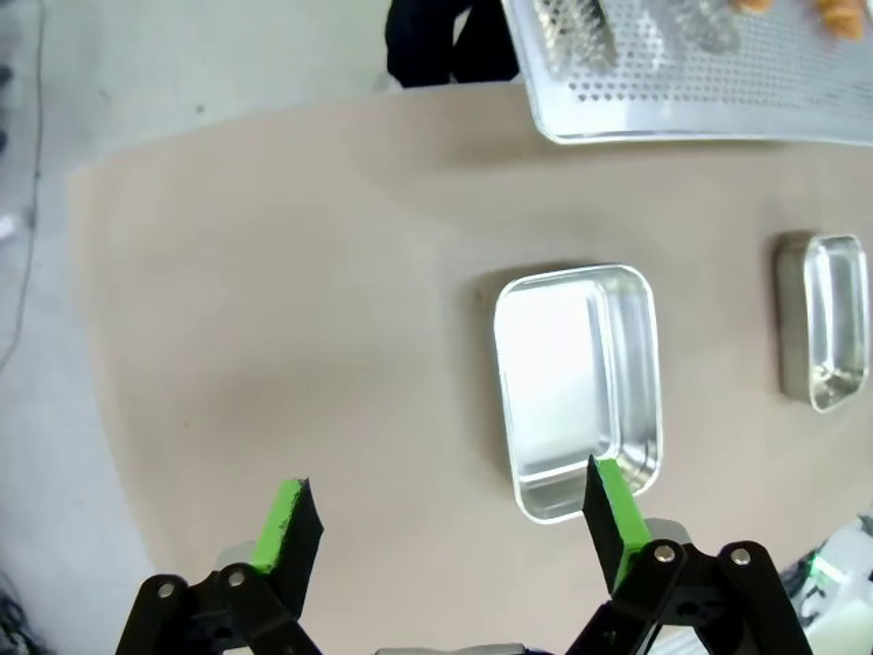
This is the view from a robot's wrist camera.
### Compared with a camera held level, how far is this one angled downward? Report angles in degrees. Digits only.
79

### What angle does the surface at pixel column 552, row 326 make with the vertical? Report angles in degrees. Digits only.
89

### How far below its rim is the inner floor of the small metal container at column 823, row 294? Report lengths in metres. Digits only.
0.047

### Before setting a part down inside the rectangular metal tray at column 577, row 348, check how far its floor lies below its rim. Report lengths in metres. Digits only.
0.050

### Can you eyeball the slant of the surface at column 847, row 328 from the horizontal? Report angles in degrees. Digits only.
77

